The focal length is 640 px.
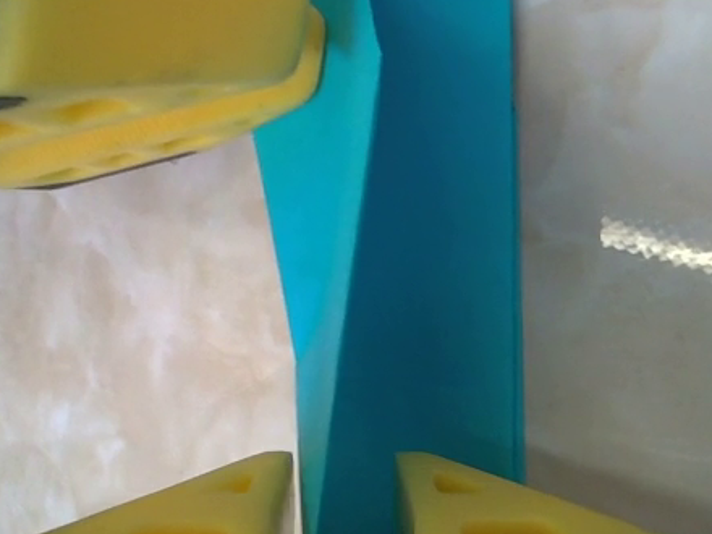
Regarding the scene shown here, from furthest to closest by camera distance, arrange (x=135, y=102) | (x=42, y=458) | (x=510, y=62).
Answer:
(x=42, y=458)
(x=510, y=62)
(x=135, y=102)

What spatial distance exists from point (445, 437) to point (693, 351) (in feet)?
0.116

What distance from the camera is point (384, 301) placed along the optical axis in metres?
0.102

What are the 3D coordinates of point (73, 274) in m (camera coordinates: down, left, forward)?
(0.002, 0.081, 0.181)

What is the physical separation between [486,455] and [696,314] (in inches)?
1.33

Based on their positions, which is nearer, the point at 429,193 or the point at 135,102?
the point at 135,102

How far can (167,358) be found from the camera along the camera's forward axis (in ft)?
0.488

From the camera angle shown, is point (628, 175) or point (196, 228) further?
point (196, 228)

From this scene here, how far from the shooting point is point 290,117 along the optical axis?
118 mm

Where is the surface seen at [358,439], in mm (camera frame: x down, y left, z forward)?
(27, 0, 101)

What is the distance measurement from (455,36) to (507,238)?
0.032 metres

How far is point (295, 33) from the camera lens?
8.2cm

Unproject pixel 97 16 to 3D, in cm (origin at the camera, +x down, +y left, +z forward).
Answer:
(-2.3, 2.4, 5.7)

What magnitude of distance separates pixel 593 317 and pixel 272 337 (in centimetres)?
6.3

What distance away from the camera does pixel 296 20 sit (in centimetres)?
8.2

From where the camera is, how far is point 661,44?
0.082m

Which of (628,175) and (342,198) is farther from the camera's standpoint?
(342,198)

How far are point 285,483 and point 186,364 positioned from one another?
0.221 ft

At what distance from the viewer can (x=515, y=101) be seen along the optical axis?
9.5 cm

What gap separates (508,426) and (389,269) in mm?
29

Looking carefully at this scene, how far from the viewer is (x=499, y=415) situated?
3.58 inches

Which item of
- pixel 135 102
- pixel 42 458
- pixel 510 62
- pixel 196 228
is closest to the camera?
pixel 135 102

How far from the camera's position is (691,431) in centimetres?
7.9
